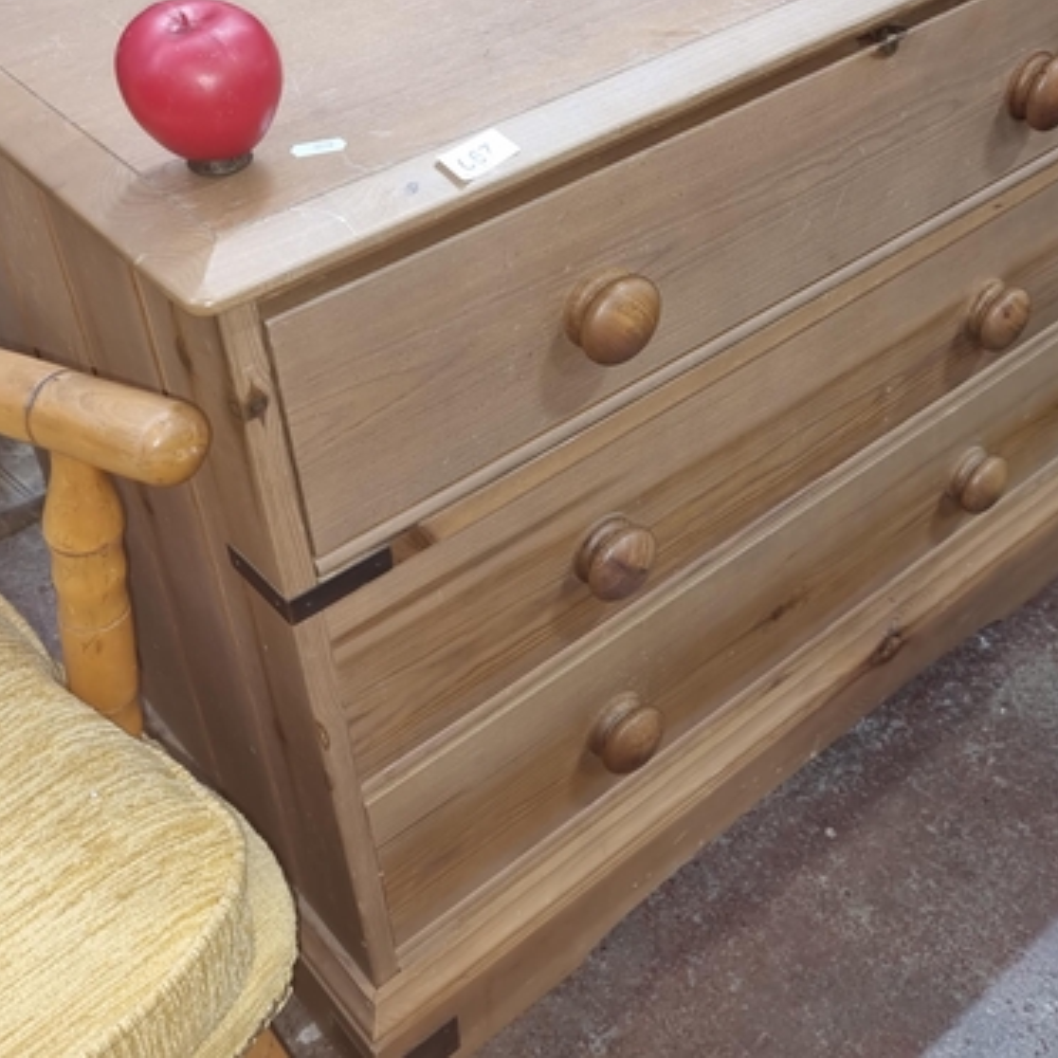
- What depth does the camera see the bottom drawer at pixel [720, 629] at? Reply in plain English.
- The photo places the bottom drawer at pixel [720, 629] at a depth of 154 centimetres.
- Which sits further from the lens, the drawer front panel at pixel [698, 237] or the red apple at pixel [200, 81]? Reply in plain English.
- Comparing how far the red apple at pixel [200, 81] and the drawer front panel at pixel [698, 237] are from the camera, the farther is the drawer front panel.
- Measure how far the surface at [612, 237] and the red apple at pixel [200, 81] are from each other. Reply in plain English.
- The estimated distance from the red apple at pixel [200, 81] to the surface at [612, 237] is 26 centimetres.
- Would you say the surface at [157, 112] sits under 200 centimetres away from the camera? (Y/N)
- Y.
